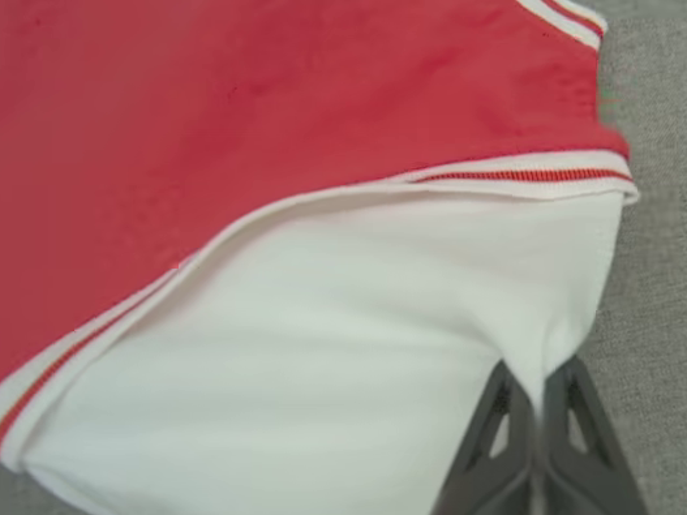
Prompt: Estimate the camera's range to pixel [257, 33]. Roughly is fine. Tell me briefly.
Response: The camera sees pixel [257, 33] at a depth of 23 cm.

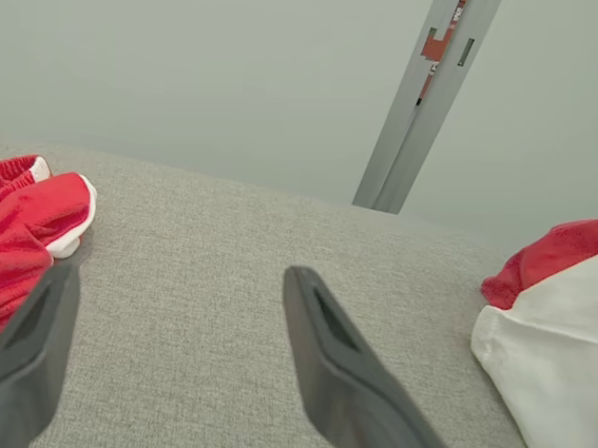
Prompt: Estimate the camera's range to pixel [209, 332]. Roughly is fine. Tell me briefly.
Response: The camera sees pixel [209, 332] at a depth of 27 cm.

